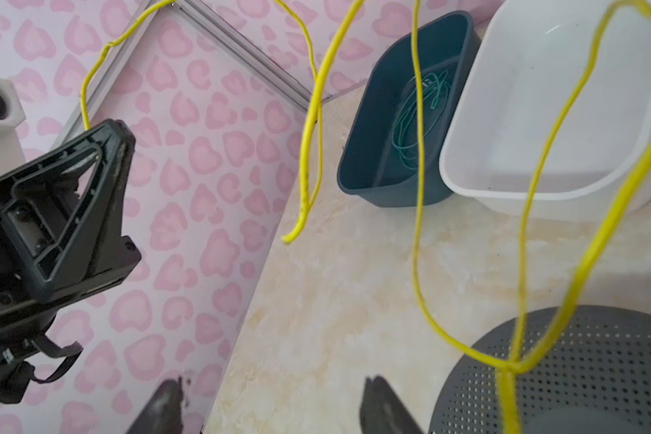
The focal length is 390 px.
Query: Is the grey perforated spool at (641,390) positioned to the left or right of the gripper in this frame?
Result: Right
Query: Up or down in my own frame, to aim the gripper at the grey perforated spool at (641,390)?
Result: Down
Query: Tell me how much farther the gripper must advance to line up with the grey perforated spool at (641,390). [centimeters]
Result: ~7.2 cm
